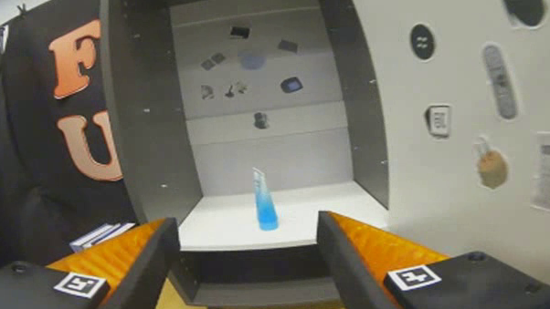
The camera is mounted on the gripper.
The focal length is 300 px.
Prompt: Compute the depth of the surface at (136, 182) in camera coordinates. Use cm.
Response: 40.2 centimetres.

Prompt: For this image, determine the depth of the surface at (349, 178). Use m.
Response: 0.724 metres.

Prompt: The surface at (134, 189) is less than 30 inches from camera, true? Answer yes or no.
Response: Yes.

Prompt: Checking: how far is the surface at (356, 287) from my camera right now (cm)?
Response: 9.4 centimetres.

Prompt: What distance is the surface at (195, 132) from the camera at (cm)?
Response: 69.1 centimetres.

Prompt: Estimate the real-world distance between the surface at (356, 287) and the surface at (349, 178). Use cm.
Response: 64.8 centimetres.

